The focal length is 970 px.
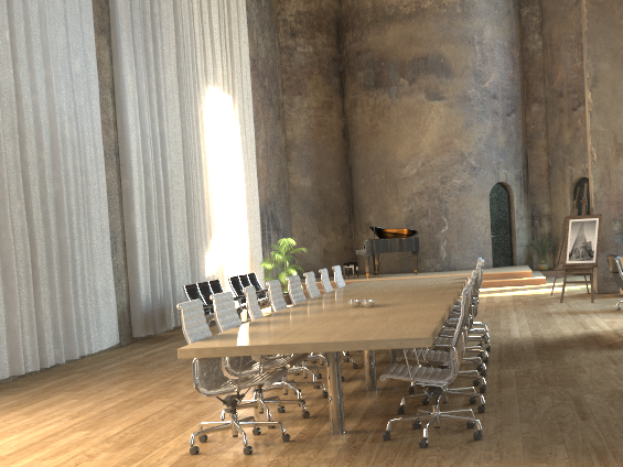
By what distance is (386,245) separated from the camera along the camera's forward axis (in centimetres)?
2413

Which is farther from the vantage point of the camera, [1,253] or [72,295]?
[72,295]

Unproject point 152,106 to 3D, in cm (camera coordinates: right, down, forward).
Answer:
(-249, -200, 1590)

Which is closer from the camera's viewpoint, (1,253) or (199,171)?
(1,253)

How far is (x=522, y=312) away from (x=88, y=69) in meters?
7.54

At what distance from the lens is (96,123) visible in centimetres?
1369

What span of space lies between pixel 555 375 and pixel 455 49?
17.7 metres

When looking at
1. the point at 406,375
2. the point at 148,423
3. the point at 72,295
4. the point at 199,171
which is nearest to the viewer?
the point at 406,375

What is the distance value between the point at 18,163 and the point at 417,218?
15304 mm

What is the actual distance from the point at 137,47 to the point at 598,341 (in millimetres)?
8509

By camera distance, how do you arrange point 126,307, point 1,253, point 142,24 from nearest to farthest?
point 1,253 < point 126,307 < point 142,24

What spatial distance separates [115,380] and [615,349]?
5.44 meters

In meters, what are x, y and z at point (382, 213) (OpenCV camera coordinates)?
(1.91, -0.54, 26.08)

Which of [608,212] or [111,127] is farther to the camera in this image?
[608,212]

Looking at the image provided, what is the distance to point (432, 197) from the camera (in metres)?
25.4

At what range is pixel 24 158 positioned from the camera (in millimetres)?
11644

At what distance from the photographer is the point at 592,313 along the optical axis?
47.8 feet

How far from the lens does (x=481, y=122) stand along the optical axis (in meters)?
25.4

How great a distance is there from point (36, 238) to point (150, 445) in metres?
5.31

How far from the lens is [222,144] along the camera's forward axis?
19504 mm

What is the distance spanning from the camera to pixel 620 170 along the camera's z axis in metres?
18.2

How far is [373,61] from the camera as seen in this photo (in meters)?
26.1

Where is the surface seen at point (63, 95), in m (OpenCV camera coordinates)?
(-3.09, -1.72, 12.74)
